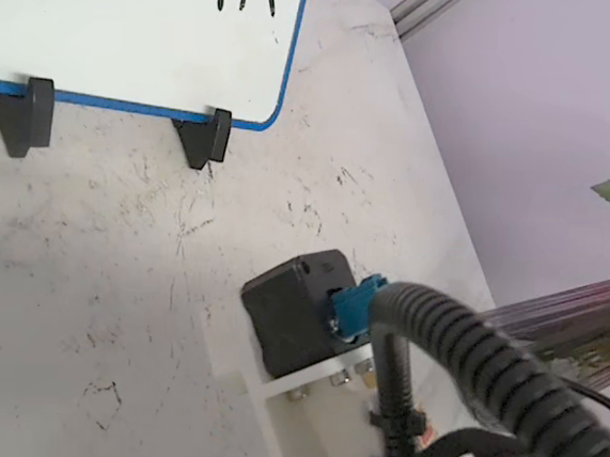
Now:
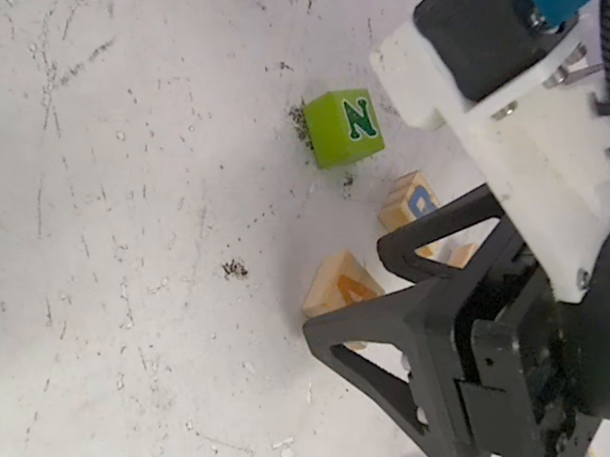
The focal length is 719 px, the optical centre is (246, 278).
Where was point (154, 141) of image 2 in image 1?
[230, 279]
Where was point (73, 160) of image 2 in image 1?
[189, 275]
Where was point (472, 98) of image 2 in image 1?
moved
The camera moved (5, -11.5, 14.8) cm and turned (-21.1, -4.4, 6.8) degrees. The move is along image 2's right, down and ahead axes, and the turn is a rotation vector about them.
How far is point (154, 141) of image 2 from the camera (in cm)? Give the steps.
Match in image 1: (230, 279)
Lens distortion: small, but non-square pixels can throw off triangulation
Depth by eye ≈ 28.1 cm
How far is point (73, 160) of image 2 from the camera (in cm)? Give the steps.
Match in image 1: (189, 275)
Lens distortion: small, but non-square pixels can throw off triangulation
Depth by eye ≈ 25.6 cm
